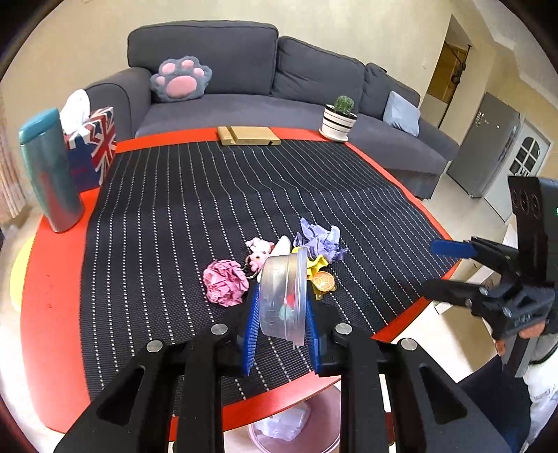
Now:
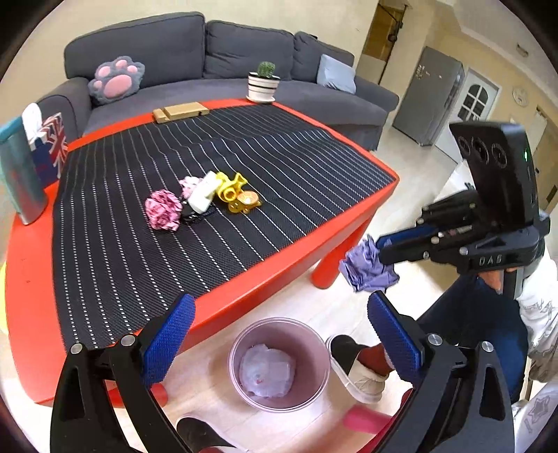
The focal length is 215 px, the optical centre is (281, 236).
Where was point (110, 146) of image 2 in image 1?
[165, 160]
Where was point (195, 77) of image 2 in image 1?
[262, 92]
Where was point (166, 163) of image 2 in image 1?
[230, 208]
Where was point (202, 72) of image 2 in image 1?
[270, 89]
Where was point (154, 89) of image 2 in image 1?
[219, 97]
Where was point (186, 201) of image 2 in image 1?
[253, 275]
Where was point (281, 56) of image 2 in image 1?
[350, 86]
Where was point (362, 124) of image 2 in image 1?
[423, 172]
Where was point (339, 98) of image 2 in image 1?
[404, 141]
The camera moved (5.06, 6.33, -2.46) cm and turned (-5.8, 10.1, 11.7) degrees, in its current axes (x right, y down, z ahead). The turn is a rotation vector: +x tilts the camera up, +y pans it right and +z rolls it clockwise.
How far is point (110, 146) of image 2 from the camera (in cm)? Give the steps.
In image 1: (165, 160)
Lens distortion: too large to triangulate
Depth ~ 28.8 cm
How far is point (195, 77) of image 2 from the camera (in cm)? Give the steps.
In image 1: (262, 92)
Lens distortion: too large to triangulate
Depth ~ 90.4 cm
